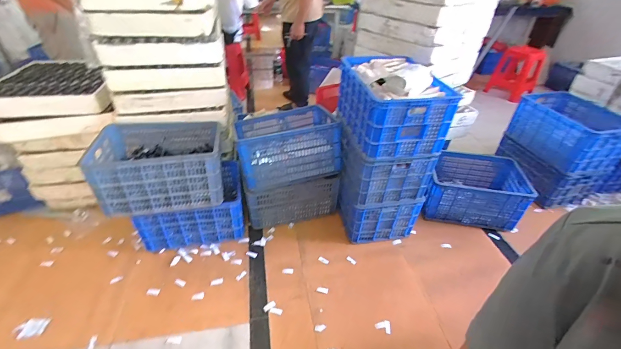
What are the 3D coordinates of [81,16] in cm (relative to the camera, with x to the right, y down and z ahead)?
(-82.1, -56.7, 107.4)

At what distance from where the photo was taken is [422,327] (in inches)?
43.96

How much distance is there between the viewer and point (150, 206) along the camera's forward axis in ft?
3.862

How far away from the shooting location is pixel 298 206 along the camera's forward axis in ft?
4.809

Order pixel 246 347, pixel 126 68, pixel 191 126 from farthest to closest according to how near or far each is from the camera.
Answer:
pixel 191 126
pixel 126 68
pixel 246 347

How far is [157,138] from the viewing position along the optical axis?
1341mm

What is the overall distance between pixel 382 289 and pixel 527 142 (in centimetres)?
121.3

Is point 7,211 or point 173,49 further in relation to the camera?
point 7,211

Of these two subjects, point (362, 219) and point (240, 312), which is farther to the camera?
point (362, 219)

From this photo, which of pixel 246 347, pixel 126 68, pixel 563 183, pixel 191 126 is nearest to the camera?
pixel 246 347

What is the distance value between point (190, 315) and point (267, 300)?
1.016 ft

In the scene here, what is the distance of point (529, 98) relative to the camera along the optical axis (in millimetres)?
1690

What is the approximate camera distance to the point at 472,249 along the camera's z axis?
138.4cm

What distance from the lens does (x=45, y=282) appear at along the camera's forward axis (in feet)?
3.999

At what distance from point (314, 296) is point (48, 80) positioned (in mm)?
1481

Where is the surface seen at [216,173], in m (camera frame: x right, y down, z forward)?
(-0.367, -0.004, 1.171)

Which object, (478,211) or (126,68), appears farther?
(478,211)

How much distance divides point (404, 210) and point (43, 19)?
210.8 cm

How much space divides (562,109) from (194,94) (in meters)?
1.992

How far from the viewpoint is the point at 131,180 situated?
1086 mm

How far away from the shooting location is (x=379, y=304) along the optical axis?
1.193 meters

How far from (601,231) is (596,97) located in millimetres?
2106

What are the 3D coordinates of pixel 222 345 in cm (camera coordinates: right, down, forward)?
(-31.6, 61.4, 107.4)
